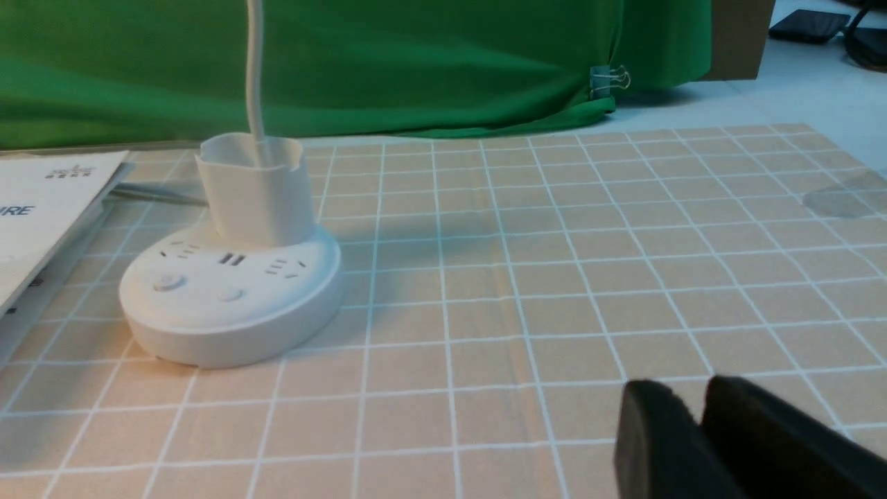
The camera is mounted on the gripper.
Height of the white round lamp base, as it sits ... 3.4 centimetres
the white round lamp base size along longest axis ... 13.0 centimetres
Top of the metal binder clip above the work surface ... 5.3 centimetres
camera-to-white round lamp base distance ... 36.4 centimetres
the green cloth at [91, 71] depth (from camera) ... 60.4 centimetres
